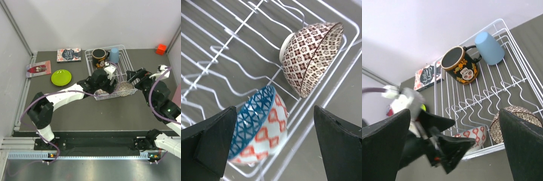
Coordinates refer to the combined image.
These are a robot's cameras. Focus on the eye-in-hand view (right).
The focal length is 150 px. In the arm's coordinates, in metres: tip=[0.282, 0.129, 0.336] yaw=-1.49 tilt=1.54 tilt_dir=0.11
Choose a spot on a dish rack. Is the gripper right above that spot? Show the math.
Dish rack: pixel (488, 94)
Going straight down, the gripper lands at: (531, 165)
Error right in the image ≈ -0.074 m
Error up in the image ≈ 0.230 m
Image right, in the arm's axes = (cos(yaw), sin(yaw)) = (cos(-1.49), sin(-1.49)) = (0.081, -0.997)
Image up, in the arm's axes = (-sin(yaw), cos(yaw)) = (0.997, 0.081)
Move = error right × image right + error up × image up = -0.074 × (0.081, -0.997) + 0.230 × (0.997, 0.081) = (0.223, 0.092) m
New position = tip + move = (0.282, 0.129) + (0.223, 0.092) = (0.505, 0.221) m
Length of the move = √(0.223² + 0.092²) = 0.241 m
Lined up (within 0.02 m)? 0.241 ≥ 0.02, so no
